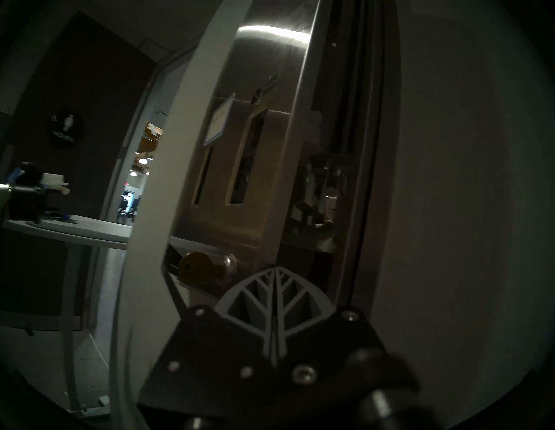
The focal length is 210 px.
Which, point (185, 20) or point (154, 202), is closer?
point (154, 202)

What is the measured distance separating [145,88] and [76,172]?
92.6cm

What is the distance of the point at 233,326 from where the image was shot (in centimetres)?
7.0

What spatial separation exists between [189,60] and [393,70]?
6.341ft

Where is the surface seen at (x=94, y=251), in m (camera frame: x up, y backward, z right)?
(-0.306, -1.511, -1.448)

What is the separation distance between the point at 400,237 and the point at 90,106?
2.035m

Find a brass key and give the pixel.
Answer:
(195, 269)

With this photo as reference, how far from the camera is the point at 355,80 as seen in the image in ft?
0.869

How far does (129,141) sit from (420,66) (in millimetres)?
2030

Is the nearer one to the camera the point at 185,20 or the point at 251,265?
the point at 251,265

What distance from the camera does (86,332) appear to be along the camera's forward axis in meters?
1.395

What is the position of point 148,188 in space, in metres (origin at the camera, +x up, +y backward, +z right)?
(0.070, -0.556, -0.344)

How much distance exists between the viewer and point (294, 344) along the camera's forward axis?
0.202 ft

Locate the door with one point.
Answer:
(264, 120)

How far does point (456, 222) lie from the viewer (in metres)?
0.193

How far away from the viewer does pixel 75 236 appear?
450mm

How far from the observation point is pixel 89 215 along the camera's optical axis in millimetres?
1441

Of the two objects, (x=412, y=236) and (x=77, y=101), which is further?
(x=77, y=101)

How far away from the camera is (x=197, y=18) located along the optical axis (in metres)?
1.304
